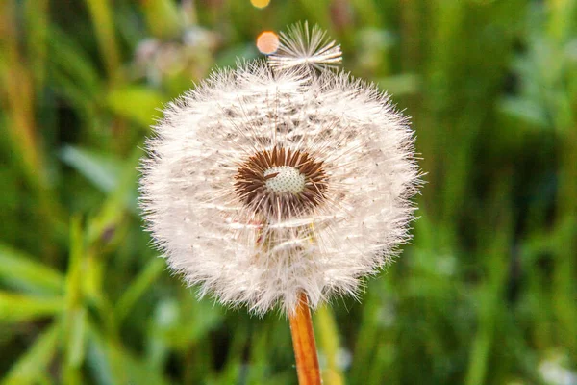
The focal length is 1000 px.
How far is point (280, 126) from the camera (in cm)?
16.6
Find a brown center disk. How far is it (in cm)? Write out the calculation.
Location: (283, 200)
Edge pixels: (235, 182), (326, 184)
Apparent size = √((326 - 235)² + (184 - 182)²) = 91 px
Real size ≈ 1.5 cm
Depth = focal length × real size / apparent size = 1000 × 1.5 / 91 = 16.5 cm
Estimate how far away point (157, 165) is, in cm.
16.5
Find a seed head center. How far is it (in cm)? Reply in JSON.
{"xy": [285, 180], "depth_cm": 15.8}
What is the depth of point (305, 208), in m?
0.16
